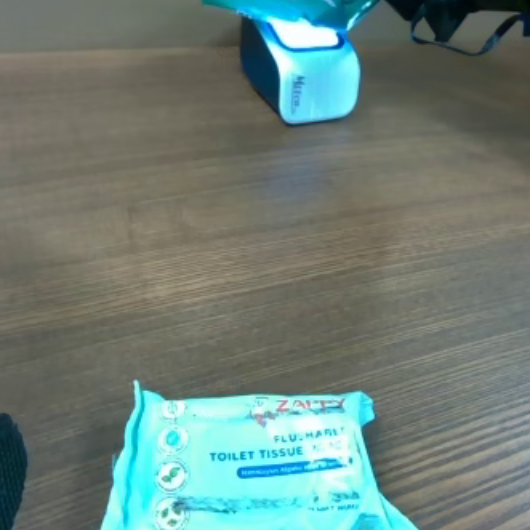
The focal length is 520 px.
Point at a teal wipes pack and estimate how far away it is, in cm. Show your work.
Position in the image: (240, 471)
Endpoints: (116, 463), (369, 463)
Apparent span = 369 - 116 = 253 px
Physical span ≈ 10.8 cm
Distance = focal length * physical span / apparent span = 520 * 10.8 / 253 = 22.2 cm
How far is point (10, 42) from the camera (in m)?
0.533
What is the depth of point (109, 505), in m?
0.210
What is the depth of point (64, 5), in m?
0.530
